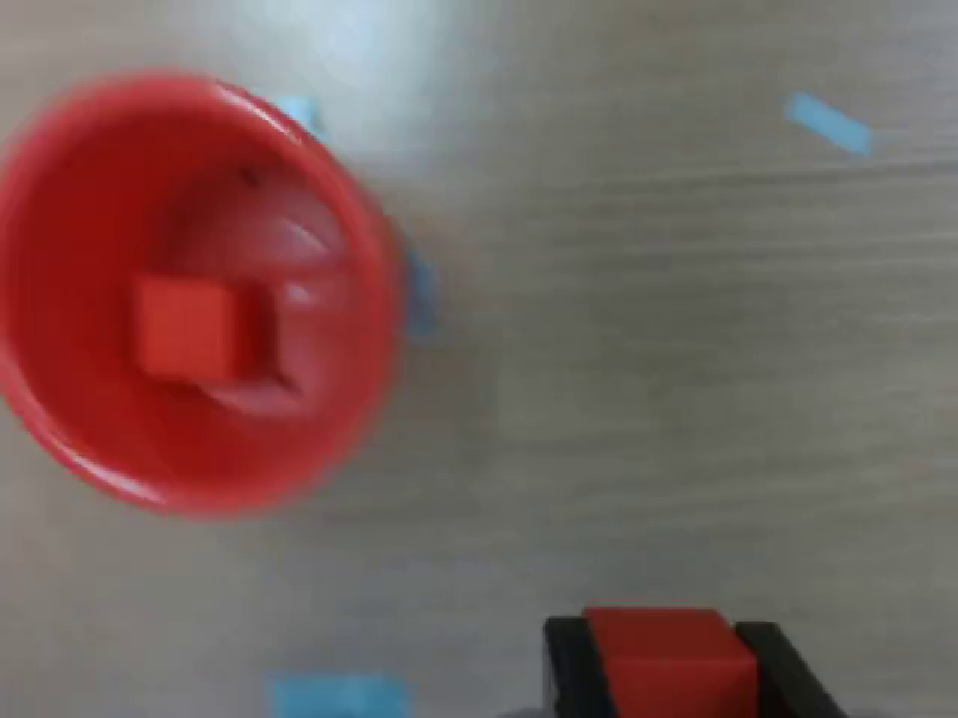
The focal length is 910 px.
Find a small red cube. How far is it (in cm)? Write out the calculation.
Position in the image: (201, 329)
Edges: (133, 327), (268, 332)
Size in pixels = √((268 − 133)² + (332 − 327)²) = 135 px
Physical size ≈ 3.7 cm
Depth = focal length × physical size / size in pixels = 910 × 3.7 / 135 = 24.9 cm
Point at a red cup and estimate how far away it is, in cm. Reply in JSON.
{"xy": [177, 178], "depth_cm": 25.2}
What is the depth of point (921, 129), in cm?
25.5
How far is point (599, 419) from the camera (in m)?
0.275
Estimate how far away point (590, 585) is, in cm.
28.3
